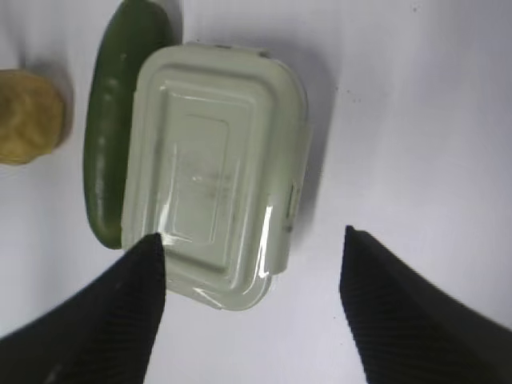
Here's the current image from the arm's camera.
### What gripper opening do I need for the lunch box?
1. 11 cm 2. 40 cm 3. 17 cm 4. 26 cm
1

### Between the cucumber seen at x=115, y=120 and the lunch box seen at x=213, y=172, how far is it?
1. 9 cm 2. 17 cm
1

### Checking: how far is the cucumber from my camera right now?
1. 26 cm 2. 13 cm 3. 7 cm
1

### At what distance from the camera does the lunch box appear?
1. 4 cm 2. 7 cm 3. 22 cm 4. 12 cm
3

